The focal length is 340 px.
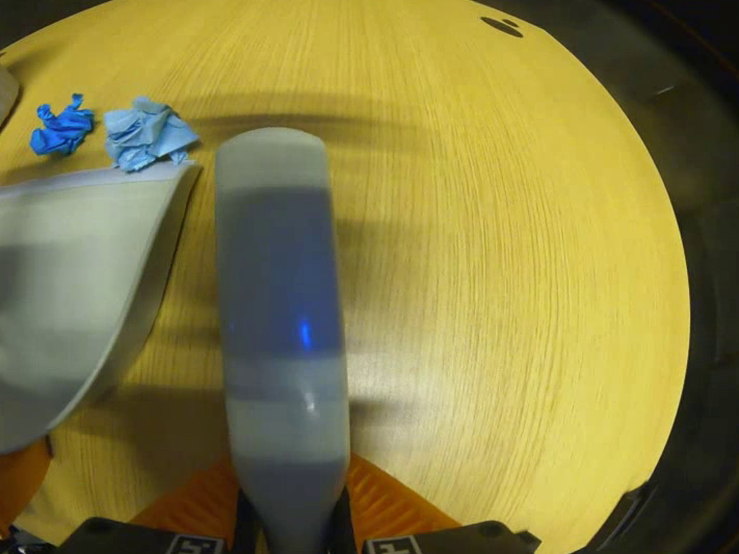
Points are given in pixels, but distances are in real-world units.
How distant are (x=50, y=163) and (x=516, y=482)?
36.9 cm

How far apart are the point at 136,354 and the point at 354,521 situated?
127mm

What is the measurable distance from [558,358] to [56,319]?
28.5cm

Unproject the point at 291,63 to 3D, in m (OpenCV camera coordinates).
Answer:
(-0.039, -0.166, 0.180)

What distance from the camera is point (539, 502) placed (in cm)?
15.1

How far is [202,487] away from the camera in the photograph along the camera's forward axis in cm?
8.2

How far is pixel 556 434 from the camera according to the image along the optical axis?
0.162 m

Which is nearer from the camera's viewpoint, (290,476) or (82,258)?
(290,476)

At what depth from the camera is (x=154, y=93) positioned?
6.05 inches

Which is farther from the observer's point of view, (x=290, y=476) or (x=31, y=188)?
(x=31, y=188)

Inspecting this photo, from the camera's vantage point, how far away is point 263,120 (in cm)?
16.5

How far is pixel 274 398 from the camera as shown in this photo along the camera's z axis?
0.077 m

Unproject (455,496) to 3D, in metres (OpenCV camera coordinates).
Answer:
(0.056, 0.129, 0.142)

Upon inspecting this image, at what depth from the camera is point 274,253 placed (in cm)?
8.2

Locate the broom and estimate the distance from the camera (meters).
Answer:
(282, 319), 0.080 meters

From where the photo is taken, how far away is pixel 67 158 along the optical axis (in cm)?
13.4

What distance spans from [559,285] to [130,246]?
0.240 meters

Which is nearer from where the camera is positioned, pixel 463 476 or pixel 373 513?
pixel 373 513
